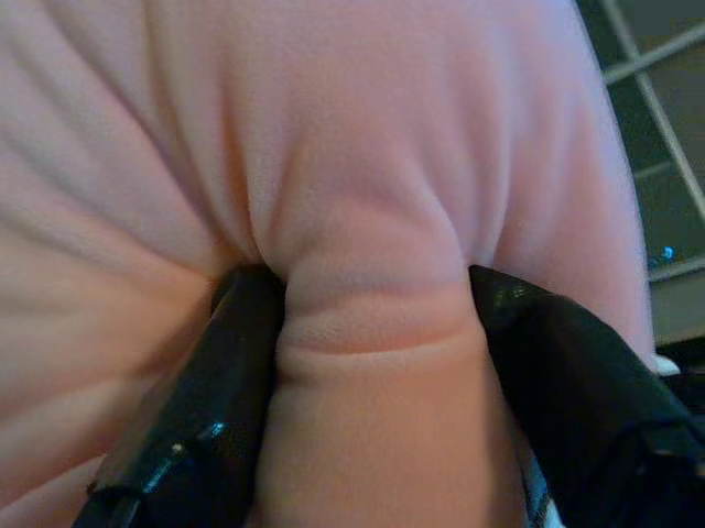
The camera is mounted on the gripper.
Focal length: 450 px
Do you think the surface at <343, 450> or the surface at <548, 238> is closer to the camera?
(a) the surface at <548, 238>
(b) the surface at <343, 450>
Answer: b
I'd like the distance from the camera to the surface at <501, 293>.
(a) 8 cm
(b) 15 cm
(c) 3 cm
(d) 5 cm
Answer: a
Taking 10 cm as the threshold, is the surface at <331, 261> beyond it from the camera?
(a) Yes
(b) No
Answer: b
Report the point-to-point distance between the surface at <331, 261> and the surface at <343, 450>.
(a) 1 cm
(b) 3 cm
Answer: b
